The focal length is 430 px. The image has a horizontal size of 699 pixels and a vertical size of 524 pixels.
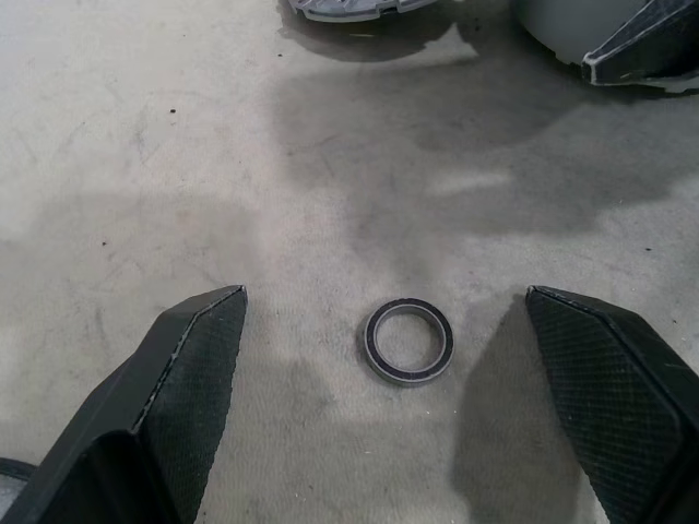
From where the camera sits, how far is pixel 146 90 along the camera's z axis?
15.4cm

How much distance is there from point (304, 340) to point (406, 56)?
11.4cm

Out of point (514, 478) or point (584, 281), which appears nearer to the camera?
point (514, 478)

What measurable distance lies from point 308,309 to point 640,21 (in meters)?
0.090

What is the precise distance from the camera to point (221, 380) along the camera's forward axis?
0.088m

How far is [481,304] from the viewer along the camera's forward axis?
10.6 cm

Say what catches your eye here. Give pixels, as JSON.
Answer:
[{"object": "small black O-ring", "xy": [410, 342]}]

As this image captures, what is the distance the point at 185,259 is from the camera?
11.6 centimetres

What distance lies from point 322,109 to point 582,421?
0.117 m

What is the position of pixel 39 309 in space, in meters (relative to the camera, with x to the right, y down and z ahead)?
(-0.081, 0.011, 0.111)

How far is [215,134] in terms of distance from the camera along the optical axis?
0.460ft

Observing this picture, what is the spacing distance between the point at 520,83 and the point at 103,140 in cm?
14.2

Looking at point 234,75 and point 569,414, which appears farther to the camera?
point 234,75

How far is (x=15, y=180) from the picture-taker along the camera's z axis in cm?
13.5

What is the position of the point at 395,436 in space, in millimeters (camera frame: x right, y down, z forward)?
(9, 36, 90)

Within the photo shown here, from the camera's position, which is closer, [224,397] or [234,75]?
[224,397]

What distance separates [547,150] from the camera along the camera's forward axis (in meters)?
0.130

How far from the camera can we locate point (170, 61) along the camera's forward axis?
16.2cm
